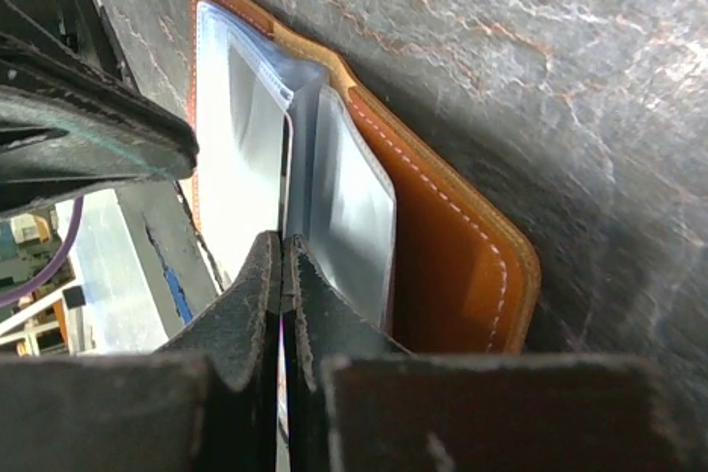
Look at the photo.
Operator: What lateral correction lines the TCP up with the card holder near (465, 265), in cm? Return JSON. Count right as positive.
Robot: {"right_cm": 3.2}
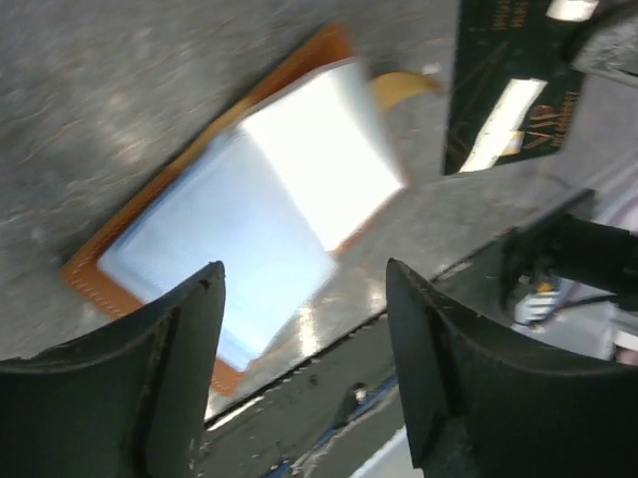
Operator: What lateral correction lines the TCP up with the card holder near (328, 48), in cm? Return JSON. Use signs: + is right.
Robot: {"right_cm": 1.1}
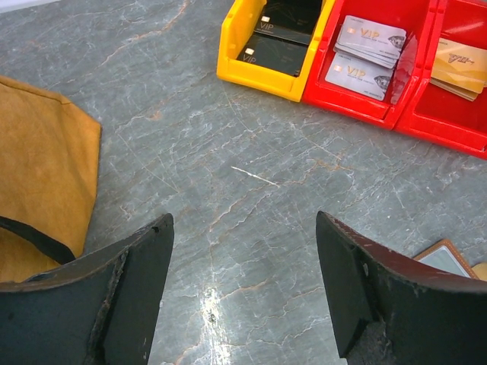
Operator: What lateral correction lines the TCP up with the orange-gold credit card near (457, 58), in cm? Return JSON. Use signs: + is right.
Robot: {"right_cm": 28.7}
